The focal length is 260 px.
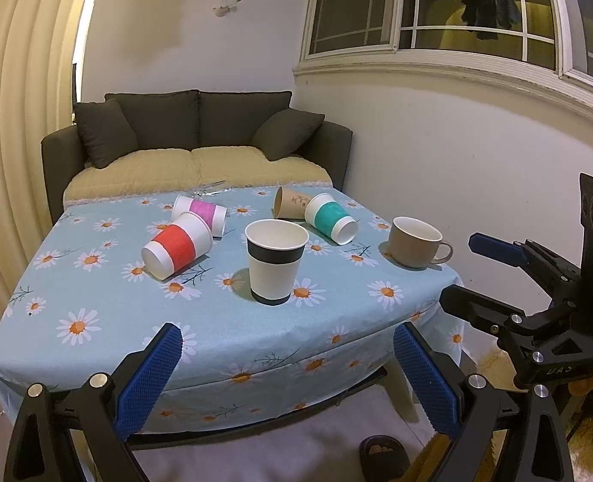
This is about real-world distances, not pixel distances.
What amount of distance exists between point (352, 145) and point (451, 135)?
0.522 metres

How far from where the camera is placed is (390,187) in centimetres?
99.7

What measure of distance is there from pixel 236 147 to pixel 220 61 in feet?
1.993

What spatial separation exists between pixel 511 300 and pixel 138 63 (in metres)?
2.018

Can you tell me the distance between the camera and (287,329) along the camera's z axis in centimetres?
29.8

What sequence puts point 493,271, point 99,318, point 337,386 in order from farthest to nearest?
point 493,271 → point 337,386 → point 99,318

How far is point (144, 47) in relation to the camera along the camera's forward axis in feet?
3.405

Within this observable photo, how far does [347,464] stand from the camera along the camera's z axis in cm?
44.9

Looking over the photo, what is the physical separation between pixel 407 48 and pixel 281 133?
71.0cm

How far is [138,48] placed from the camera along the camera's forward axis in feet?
3.351

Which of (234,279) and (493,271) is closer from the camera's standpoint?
(234,279)

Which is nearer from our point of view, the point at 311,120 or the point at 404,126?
the point at 404,126

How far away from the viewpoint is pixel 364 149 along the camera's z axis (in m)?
1.096

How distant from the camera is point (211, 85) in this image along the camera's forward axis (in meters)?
1.347

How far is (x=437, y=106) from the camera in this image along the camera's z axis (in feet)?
2.366

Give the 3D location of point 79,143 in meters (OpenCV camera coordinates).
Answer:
(-0.900, -0.422, 0.774)

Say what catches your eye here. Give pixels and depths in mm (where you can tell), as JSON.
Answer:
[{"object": "black band", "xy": [274, 261]}, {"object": "daisy-printed blue worktop", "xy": [87, 351], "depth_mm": 204}]

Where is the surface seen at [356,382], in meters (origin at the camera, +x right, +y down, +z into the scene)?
(0.124, 0.286, 0.475)
